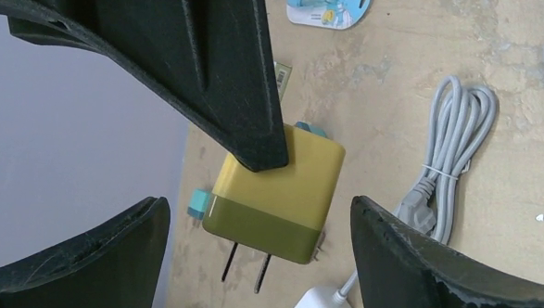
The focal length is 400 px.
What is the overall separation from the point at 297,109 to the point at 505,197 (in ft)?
0.97

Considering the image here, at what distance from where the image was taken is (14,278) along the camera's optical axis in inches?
2.98

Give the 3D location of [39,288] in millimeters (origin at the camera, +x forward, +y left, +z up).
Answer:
(71, 41, -24)

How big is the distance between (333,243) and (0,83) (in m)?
0.55

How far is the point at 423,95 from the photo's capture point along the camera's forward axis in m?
0.42

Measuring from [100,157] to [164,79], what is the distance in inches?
24.65

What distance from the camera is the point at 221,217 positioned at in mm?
135

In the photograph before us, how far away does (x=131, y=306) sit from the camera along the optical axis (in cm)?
11.4

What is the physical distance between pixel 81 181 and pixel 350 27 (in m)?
0.50

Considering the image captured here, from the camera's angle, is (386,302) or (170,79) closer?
(386,302)

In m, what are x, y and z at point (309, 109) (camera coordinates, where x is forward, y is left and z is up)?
(0.548, -0.051, 0.062)

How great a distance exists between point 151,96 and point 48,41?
0.63 metres

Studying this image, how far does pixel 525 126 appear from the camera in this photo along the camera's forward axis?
1.111ft

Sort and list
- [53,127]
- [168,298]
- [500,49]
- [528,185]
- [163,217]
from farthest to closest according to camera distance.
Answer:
[168,298] > [53,127] > [500,49] > [528,185] > [163,217]

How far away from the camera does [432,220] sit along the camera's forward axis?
1.176 ft

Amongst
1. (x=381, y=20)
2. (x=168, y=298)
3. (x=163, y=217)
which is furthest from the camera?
(x=168, y=298)

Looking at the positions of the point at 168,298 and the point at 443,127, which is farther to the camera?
the point at 168,298

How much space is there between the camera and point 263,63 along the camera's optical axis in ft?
0.41

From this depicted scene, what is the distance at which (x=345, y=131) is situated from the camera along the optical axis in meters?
0.49

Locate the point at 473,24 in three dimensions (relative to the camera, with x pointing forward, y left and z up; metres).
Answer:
(0.393, -0.204, 0.131)

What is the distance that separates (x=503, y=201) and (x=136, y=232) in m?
0.33

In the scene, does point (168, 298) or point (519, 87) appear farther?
point (168, 298)

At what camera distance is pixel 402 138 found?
0.43 meters
